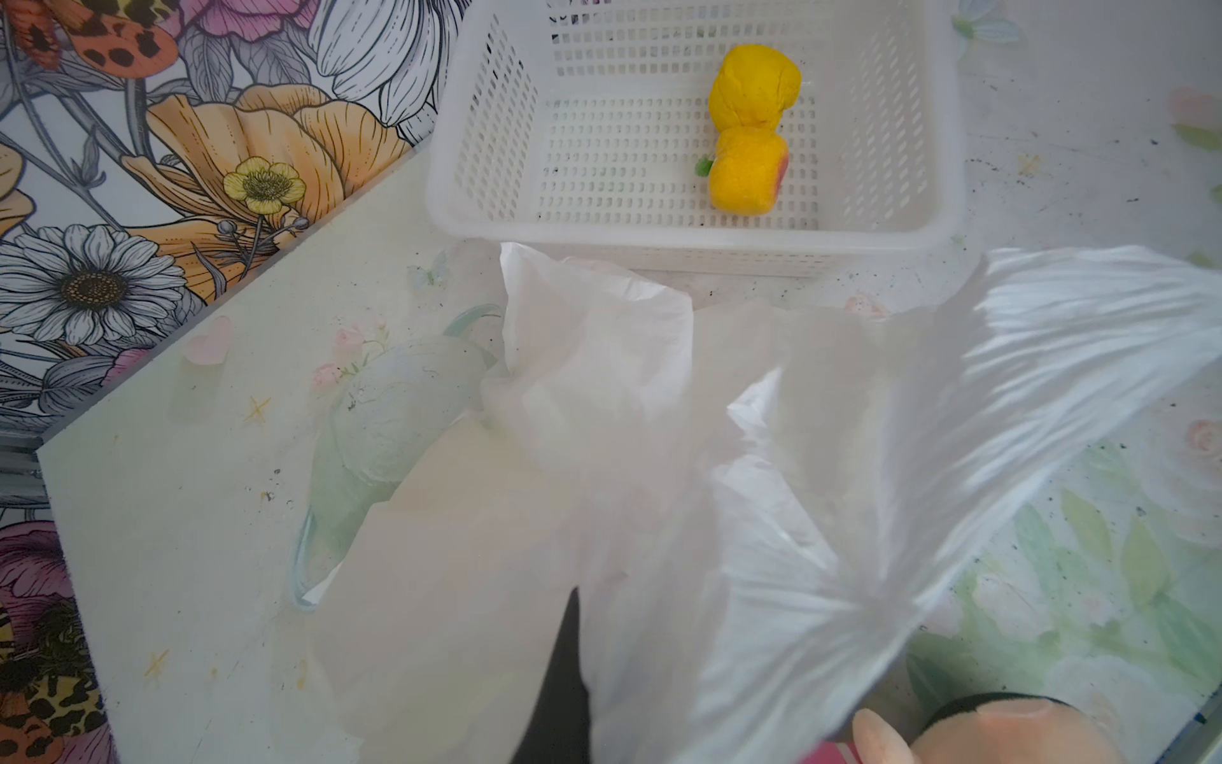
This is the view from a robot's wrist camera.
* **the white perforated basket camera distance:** 17 in
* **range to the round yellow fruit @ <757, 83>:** 14 in
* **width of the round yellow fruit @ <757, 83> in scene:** 3 in
